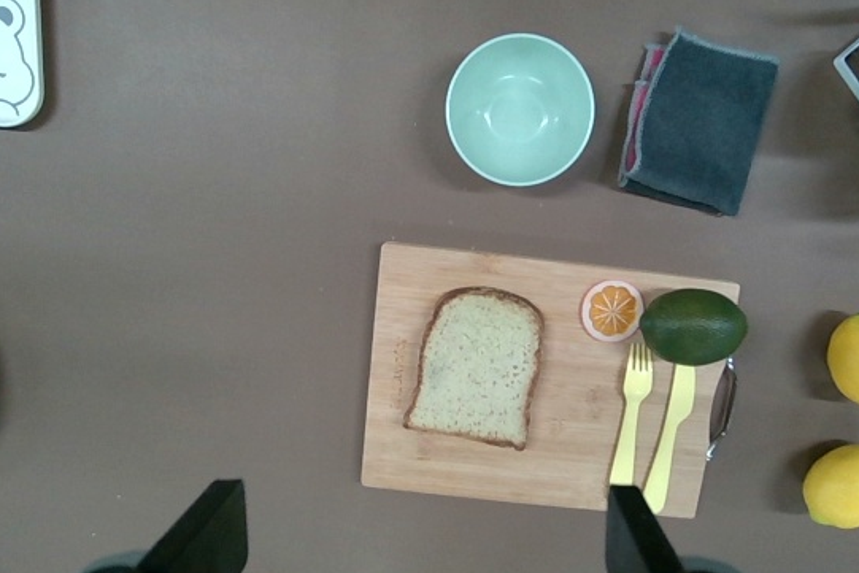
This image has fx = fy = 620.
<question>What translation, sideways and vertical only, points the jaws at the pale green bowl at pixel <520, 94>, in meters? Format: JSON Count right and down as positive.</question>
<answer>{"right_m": 0.055, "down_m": -0.172}</answer>
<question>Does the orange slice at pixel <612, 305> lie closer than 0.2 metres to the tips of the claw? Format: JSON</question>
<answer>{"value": false}</answer>
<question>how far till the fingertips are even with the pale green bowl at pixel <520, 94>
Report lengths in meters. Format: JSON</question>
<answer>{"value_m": 0.384}</answer>
